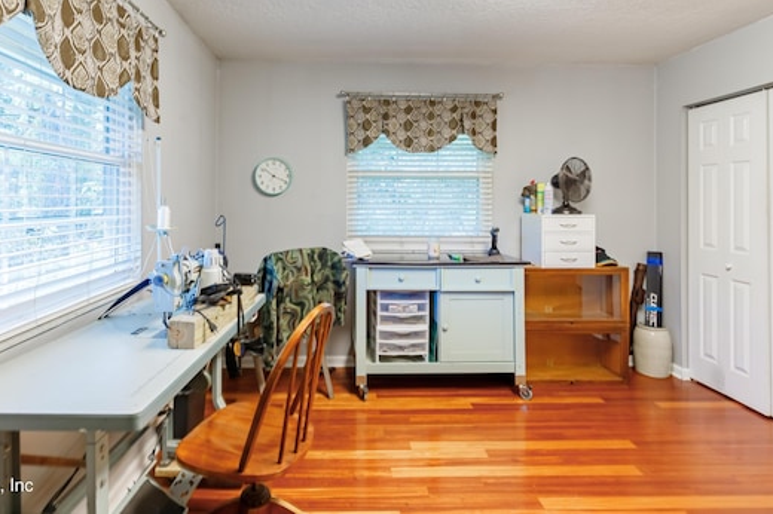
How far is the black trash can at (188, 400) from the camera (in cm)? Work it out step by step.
Edges: (203, 371), (175, 438)
Real size ≈ 34.9 cm
Apparent size = √((203 − 175)² + (438 − 371)²) = 73 px
Focal length ≈ 440 px
Distance from the camera = focal length × real size / apparent size = 440 × 34.9 / 73 = 210.4 cm
